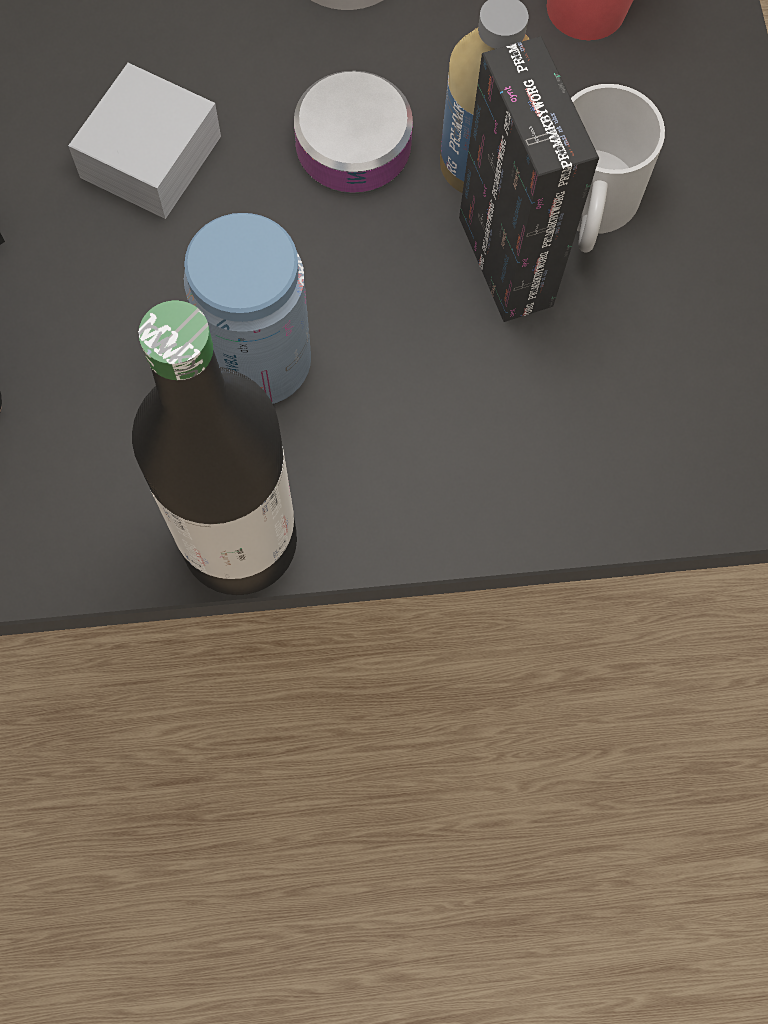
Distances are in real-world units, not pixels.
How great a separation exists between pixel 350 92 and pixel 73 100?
21.0 cm

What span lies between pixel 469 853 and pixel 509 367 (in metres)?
0.892

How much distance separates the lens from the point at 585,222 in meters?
0.871

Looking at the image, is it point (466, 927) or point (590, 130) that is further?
point (466, 927)

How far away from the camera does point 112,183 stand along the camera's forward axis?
88.2cm

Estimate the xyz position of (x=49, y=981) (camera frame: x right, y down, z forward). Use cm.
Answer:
(-41.0, 57.5, 151.7)

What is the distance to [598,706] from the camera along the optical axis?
1.636m

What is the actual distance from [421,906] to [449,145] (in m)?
1.017

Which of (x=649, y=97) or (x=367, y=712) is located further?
(x=367, y=712)

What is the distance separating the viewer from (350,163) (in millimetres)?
869

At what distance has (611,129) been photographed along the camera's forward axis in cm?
88.6

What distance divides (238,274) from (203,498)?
165 mm

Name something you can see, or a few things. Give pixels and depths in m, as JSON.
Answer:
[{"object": "bottle", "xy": [212, 457], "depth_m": 0.606}, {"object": "mug", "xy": [618, 146], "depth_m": 0.899}]

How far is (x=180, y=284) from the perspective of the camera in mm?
875

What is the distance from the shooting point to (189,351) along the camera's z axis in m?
0.528

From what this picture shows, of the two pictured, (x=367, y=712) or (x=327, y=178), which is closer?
(x=327, y=178)

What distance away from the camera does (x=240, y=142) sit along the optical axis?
913mm

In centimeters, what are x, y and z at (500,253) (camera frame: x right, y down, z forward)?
(7.7, -17.2, 82.2)
